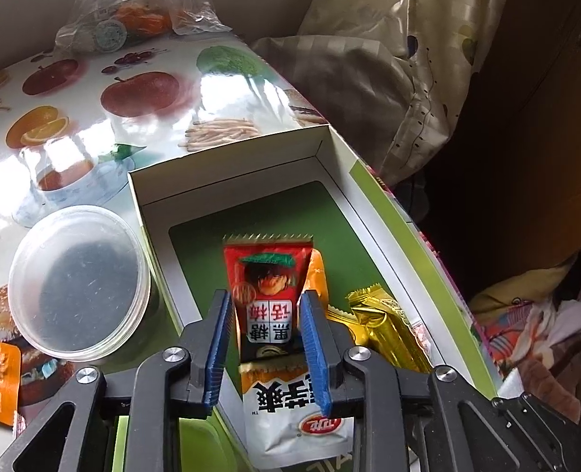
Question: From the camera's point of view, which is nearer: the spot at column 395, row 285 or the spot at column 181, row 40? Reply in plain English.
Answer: Of the spot at column 395, row 285 and the spot at column 181, row 40, the one in front from the camera's view is the spot at column 395, row 285.

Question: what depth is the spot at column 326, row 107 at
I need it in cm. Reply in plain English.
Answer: The estimated depth of the spot at column 326, row 107 from the camera is 49.1 centimeters.

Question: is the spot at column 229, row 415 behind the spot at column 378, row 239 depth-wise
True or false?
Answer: False.

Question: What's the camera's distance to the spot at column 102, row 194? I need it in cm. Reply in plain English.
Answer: From the lens, the spot at column 102, row 194 is about 17.5 centimeters away.

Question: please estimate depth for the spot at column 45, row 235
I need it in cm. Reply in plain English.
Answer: As far as I can tell, the spot at column 45, row 235 is 9.5 centimeters from the camera.

